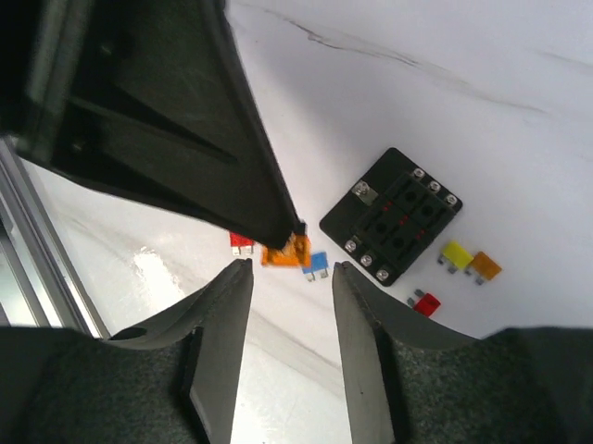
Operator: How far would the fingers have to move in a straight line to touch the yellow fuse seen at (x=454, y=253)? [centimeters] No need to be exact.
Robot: 16
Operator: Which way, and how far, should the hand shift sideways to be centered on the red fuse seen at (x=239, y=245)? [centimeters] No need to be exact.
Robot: left 4
